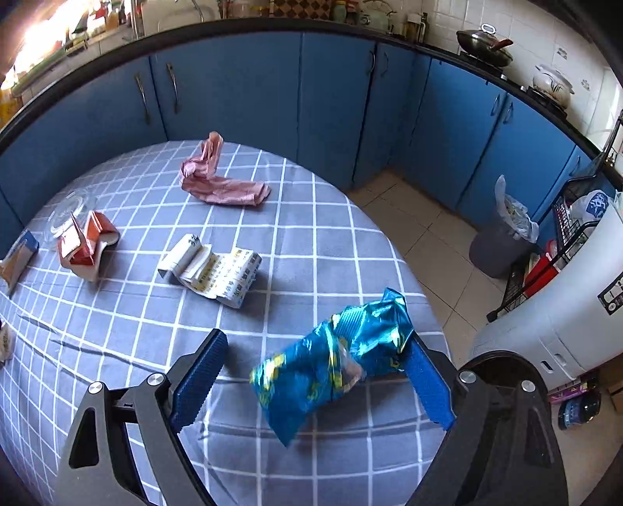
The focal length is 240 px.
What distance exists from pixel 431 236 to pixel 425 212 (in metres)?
0.17

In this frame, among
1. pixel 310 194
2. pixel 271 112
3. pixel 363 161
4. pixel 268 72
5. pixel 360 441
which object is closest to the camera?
pixel 360 441

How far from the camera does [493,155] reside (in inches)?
29.77

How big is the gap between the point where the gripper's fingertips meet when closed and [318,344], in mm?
37

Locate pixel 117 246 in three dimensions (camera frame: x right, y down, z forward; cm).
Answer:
(-15.8, -1.5, 14.8)

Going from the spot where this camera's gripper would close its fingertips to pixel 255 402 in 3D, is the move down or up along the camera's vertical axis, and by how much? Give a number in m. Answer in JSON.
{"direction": "down", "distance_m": 0.031}

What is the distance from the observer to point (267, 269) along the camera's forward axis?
5.68 inches

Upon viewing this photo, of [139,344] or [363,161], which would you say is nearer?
[139,344]

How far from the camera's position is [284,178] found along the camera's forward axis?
0.20m

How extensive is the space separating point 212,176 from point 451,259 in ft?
3.45

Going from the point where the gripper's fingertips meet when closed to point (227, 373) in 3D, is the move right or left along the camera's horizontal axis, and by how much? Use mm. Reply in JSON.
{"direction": "left", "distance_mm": 44}

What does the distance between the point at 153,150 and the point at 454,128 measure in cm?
114.9

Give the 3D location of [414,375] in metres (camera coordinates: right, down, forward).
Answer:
(0.046, 0.049, 0.091)

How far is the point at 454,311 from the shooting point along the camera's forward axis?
797mm

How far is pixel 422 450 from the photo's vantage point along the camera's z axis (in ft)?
0.28

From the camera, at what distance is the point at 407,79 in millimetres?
791

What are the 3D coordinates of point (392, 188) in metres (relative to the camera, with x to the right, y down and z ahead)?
(0.433, -0.407, 1.188)

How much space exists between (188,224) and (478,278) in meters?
1.12

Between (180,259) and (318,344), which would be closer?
(318,344)

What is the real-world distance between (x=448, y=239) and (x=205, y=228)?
1.13 m

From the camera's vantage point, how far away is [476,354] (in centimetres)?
65.7

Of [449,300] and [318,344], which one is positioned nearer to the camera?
[318,344]

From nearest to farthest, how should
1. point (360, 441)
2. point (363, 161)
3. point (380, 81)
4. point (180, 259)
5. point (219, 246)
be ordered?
point (360, 441), point (180, 259), point (219, 246), point (380, 81), point (363, 161)

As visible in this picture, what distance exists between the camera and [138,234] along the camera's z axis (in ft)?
0.51

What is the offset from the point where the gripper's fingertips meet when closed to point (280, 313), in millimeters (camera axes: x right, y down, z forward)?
(-18, -10, 0)

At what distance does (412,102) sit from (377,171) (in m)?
0.44

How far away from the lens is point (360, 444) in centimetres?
9.0
